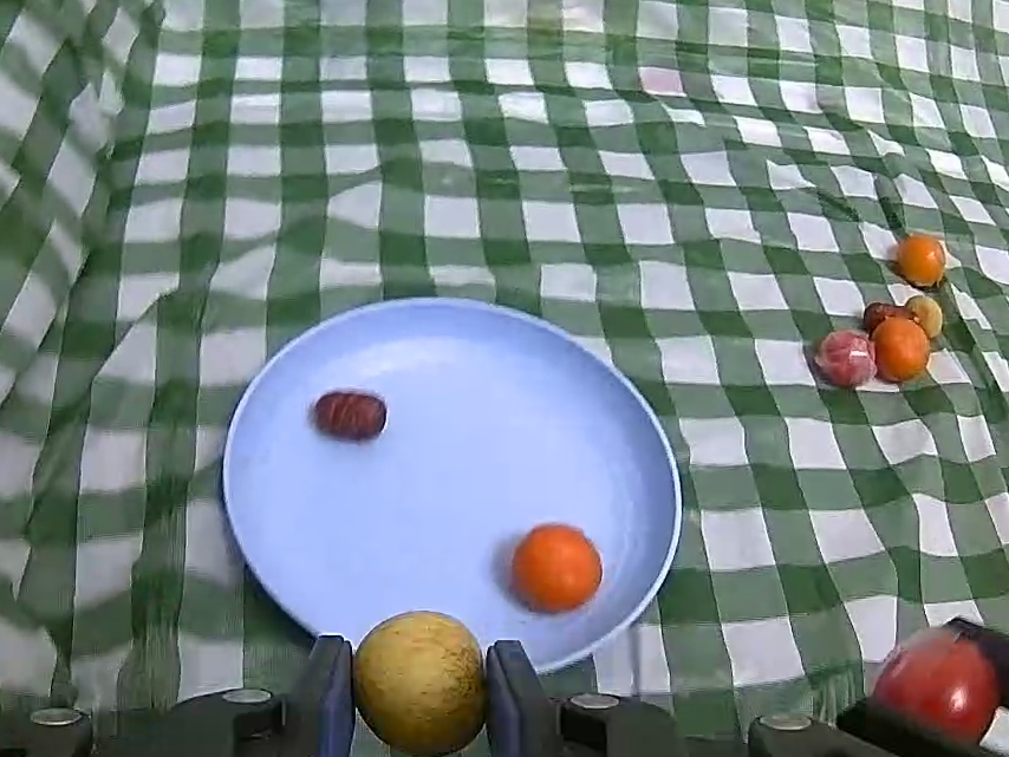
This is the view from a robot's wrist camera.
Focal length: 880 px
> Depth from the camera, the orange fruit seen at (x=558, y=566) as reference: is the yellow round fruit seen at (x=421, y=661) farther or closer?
closer
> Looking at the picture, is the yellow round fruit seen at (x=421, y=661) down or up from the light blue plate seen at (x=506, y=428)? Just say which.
down
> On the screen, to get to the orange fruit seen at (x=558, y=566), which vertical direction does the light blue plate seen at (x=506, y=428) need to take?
down
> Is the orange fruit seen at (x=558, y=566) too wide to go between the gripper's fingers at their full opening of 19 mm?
Yes.
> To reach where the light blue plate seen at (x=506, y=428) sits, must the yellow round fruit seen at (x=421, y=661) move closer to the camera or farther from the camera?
farther
